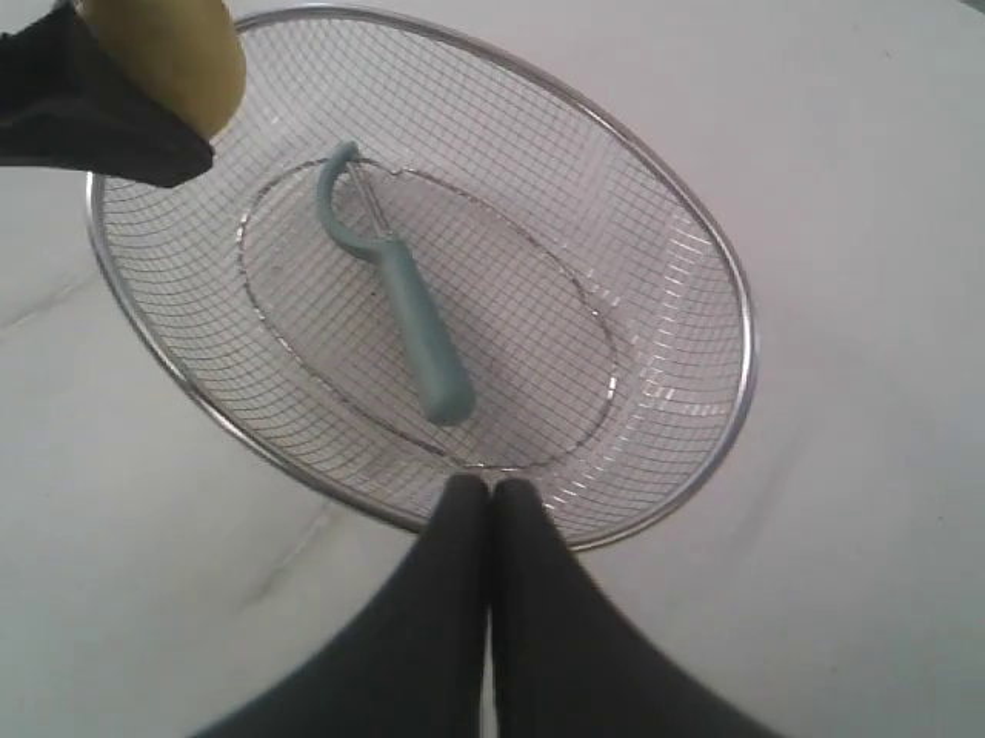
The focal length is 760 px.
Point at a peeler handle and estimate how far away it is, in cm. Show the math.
Location: (447, 392)
Edges: (394, 239), (456, 423)
Size in the image = sqrt((456 - 394)^2 + (423 - 239)^2) = 194 px
Actual size ≈ 9.9 cm
Depth = focal length * actual size / size in the image = 760 * 9.9 / 194 = 38.8 cm
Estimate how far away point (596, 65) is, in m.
0.438
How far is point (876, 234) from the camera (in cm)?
40.2
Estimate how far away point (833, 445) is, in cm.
35.8
